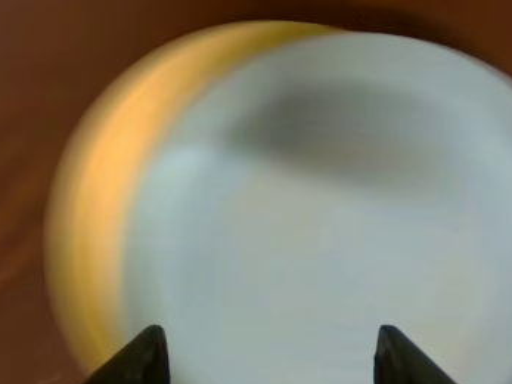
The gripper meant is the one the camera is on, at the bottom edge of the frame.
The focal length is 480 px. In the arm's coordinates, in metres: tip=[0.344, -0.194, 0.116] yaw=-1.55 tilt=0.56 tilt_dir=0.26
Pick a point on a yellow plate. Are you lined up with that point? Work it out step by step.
Yellow plate: at (130, 115)
Where the gripper would land: (307, 300)
Error right in the image ≈ -0.083 m
Error up in the image ≈ 0.086 m
Image right, in the arm's axes = (cos(yaw), sin(yaw)) = (cos(-1.55), sin(-1.55)) = (0.021, -1.000)
Image up, in the arm's axes = (-sin(yaw), cos(yaw)) = (1.000, 0.021)
Move = error right * image right + error up * image up = -0.083 * (0.021, -1.000) + 0.086 * (1.000, 0.021) = (0.084, 0.085) m
New position = tip + move = (0.344, -0.194) + (0.084, 0.085) = (0.428, -0.109) m
Distance to move = sqrt(0.084^2 + 0.085^2) = 0.120 m
Lined up (within 0.02 m)? 0.120 >= 0.02, so no
